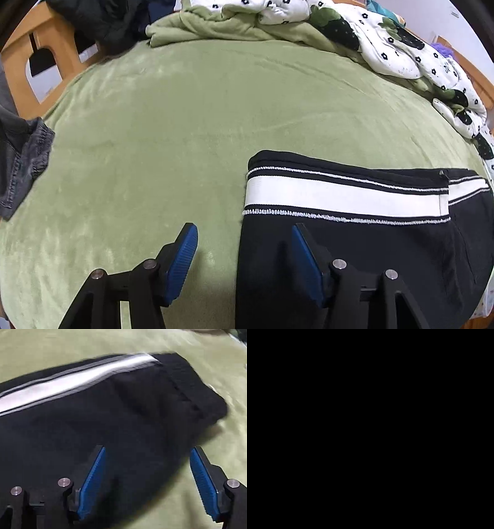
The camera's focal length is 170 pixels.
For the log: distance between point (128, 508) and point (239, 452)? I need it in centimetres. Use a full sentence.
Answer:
As the crow flies, point (128, 508) to point (239, 452) is 16.7 centimetres.
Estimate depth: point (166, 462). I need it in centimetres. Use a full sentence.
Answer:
Point (166, 462) appears at a camera distance of 17.0 centimetres.
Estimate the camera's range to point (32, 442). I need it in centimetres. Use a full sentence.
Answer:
The estimated depth of point (32, 442) from the camera is 20.2 centimetres.
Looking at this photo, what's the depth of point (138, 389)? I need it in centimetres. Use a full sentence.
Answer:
In camera coordinates, point (138, 389) has a depth of 22.1 centimetres.
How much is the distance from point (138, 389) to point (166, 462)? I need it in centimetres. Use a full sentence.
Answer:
The direct distance between point (138, 389) and point (166, 462) works out to 10.3 centimetres.
